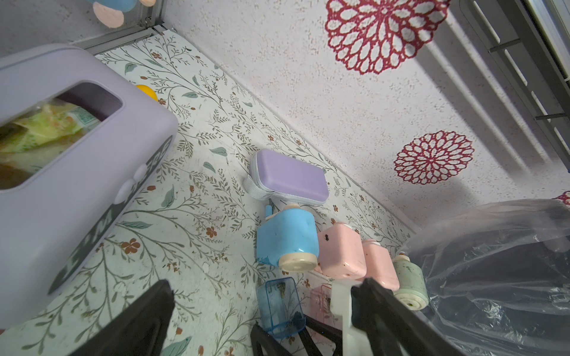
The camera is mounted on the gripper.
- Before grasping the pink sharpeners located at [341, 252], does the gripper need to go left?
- no
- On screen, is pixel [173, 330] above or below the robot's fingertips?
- below
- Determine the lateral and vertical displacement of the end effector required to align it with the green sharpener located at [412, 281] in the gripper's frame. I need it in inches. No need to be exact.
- right by 9 in, down by 8 in
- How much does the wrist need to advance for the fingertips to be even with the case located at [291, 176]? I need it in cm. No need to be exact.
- 24 cm
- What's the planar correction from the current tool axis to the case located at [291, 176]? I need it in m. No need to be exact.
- right by 0.03 m, down by 0.06 m
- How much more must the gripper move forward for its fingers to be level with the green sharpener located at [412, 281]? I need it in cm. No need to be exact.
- 16 cm
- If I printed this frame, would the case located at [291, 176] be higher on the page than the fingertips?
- yes
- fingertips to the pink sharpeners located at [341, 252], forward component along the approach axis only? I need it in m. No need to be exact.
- 0.14 m
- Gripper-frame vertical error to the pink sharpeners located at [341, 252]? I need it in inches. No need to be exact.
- down by 5 in
